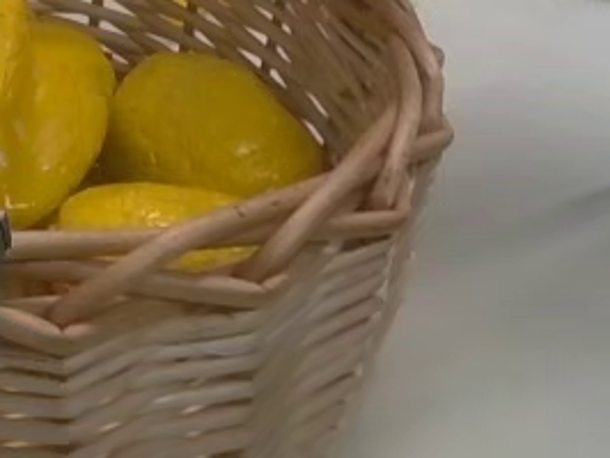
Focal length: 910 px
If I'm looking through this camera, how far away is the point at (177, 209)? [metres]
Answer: It's roughly 0.222m from the lens.
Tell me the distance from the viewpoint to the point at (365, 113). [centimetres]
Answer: I'd estimate 23.3cm.
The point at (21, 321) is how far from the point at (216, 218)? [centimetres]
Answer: My estimate is 3.1cm.
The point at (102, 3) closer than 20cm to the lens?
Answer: No
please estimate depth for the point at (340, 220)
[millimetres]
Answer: Somewhere near 149mm.
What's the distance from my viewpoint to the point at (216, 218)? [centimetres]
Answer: Roughly 13.2cm.
